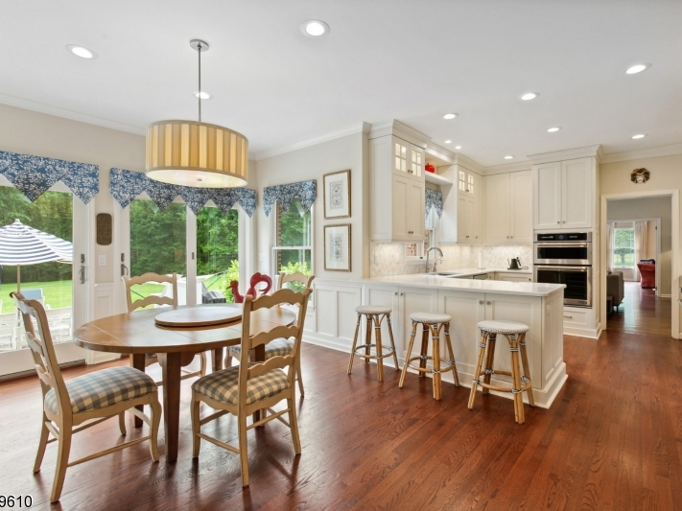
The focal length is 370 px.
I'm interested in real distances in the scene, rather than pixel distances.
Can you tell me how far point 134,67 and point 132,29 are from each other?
22.7 inches

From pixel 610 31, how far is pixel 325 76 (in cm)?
200

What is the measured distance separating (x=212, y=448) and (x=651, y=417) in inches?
121

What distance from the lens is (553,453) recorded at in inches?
86.6

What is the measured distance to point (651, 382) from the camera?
10.9 feet

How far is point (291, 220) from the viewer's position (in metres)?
5.25

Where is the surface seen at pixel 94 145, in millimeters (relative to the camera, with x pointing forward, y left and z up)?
(4081, 2663, 1194)

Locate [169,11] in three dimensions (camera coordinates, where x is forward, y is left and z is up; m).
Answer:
(2.23, 1.02, 1.45)

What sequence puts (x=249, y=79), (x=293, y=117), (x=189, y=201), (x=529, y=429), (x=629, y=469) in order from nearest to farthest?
(x=629, y=469) < (x=529, y=429) < (x=249, y=79) < (x=293, y=117) < (x=189, y=201)

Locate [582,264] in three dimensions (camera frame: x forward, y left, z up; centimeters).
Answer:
(503, -335, -12)

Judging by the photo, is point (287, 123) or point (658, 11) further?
point (287, 123)

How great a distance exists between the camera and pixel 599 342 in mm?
4723

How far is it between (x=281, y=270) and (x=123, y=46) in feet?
10.8

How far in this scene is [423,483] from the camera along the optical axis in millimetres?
1942

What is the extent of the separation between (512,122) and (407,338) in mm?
2658

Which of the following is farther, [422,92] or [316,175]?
[316,175]

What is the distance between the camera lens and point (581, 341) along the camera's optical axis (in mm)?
4768

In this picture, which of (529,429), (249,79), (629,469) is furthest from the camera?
(249,79)

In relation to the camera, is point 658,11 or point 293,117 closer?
point 658,11

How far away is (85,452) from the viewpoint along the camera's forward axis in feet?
7.50

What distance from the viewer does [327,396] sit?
10.2 ft

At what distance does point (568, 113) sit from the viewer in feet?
12.4

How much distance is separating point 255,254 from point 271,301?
12.4 ft
